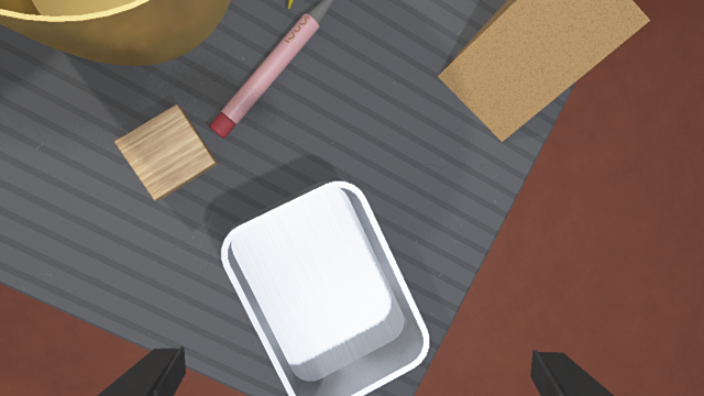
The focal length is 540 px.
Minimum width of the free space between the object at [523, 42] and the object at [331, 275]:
9.1 centimetres
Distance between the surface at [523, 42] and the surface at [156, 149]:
22.1 centimetres
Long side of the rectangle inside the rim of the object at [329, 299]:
10.7 centimetres
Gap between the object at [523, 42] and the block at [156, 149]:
14.7 centimetres
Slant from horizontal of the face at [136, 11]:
89°
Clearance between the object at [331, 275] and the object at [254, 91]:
4.7 centimetres
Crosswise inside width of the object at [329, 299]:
7.7 centimetres
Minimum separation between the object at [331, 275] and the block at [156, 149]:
3.5 centimetres
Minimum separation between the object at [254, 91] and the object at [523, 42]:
7.9 centimetres
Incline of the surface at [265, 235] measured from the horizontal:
0°
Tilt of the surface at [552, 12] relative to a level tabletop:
33°
